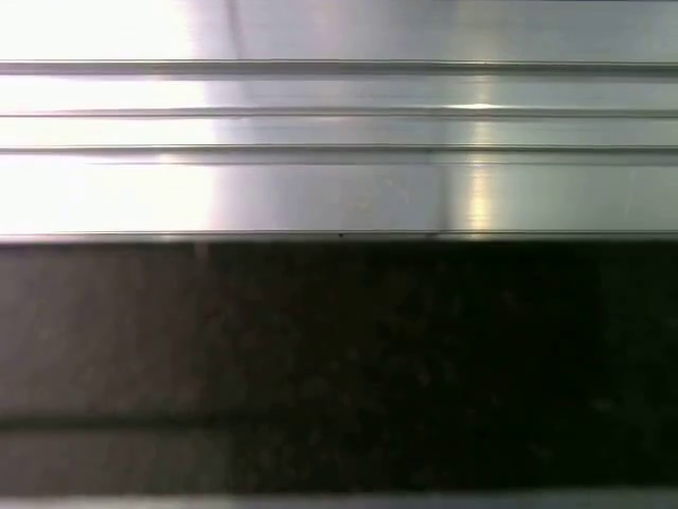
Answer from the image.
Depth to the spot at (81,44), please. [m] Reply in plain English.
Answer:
From the viewpoint of this photo, the spot at (81,44) is 0.188 m away.
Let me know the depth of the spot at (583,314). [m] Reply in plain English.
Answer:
In this image, the depth of the spot at (583,314) is roughly 0.138 m.
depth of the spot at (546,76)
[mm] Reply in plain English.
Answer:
The spot at (546,76) lies at roughly 194 mm from the camera.
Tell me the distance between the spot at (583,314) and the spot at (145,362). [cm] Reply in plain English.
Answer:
Measured point to point, the spot at (583,314) and the spot at (145,362) are 14.4 cm apart.
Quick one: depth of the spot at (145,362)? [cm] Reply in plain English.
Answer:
The range from the camera to the spot at (145,362) is 13.5 cm.
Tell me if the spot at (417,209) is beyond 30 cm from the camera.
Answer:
No
